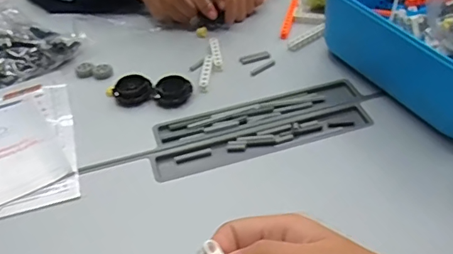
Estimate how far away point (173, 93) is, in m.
0.552
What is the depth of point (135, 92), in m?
0.558
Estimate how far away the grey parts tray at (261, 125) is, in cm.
52.8
